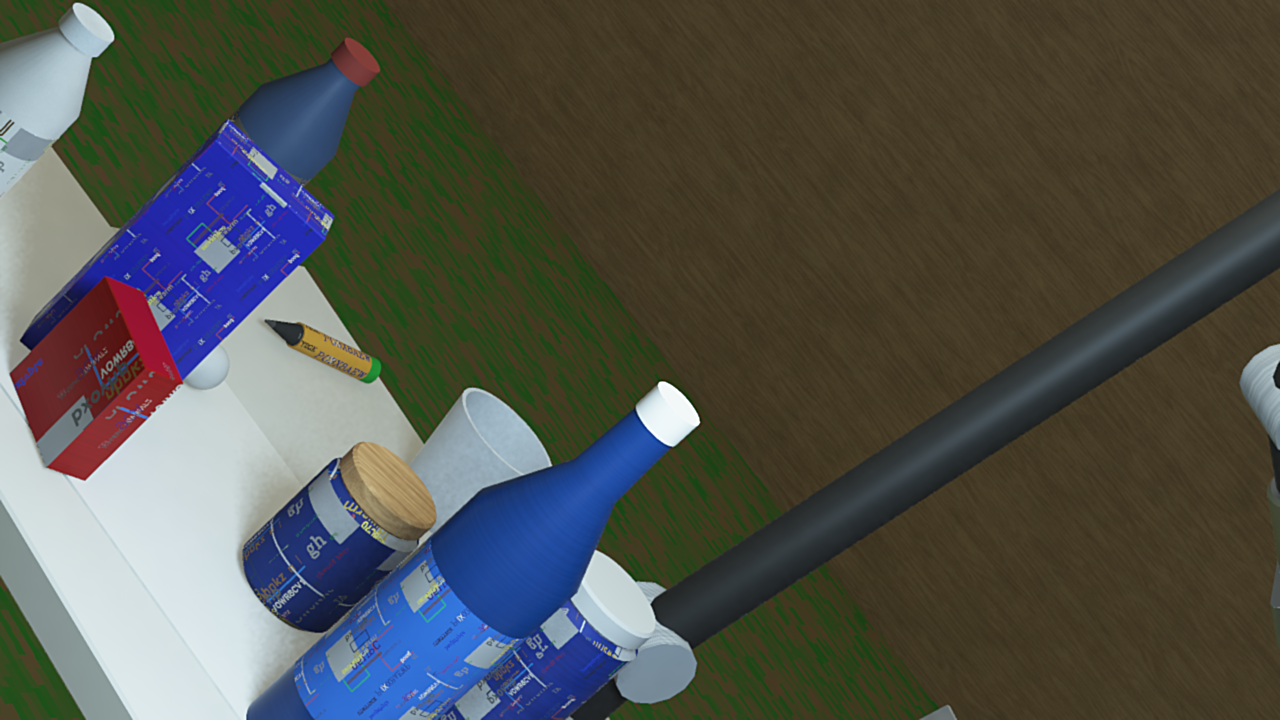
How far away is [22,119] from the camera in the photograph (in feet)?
5.577

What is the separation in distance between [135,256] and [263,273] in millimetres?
75

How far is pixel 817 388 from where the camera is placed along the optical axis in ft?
16.250

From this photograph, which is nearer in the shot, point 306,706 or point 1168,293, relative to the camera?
point 306,706

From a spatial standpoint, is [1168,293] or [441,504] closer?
[1168,293]

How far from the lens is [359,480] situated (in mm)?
1713

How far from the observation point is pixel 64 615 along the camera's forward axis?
5.196 feet

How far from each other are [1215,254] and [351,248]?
267.7 cm

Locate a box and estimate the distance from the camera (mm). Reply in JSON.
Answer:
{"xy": [204, 247], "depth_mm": 1714}

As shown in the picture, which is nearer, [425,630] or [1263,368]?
[425,630]

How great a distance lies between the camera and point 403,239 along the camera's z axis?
4524 mm

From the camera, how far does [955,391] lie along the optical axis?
4.858 metres

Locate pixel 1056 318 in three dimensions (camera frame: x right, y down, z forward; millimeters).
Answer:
(670, -67, 4791)

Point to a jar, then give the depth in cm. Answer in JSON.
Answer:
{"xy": [338, 538], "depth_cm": 171.6}

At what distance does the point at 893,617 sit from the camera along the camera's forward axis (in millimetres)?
4901

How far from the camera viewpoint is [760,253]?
4.993m

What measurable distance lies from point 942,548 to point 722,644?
648 millimetres

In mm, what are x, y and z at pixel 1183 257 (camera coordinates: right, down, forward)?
(326, -61, 1786)

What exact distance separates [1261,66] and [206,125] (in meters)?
1.648
